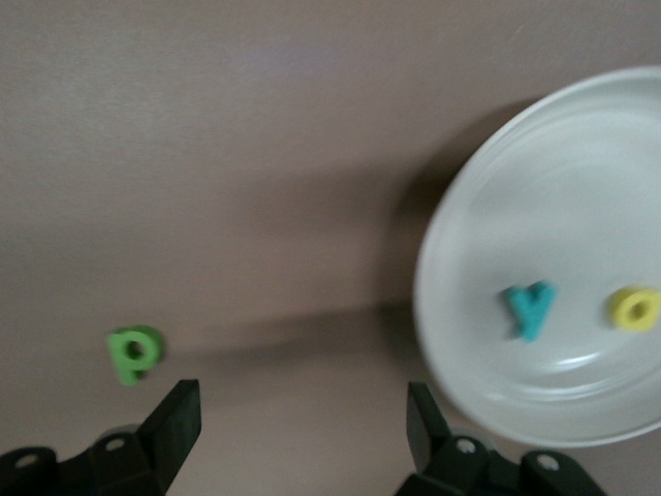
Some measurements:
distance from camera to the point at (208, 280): 8.4 inches
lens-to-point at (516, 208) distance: 8.1 inches
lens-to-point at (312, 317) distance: 8.7 inches
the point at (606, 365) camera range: 9.2 inches
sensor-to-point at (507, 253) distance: 8.4 inches
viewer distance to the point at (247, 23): 7.1 inches
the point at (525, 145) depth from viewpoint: 7.7 inches
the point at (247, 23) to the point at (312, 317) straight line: 5.9 inches
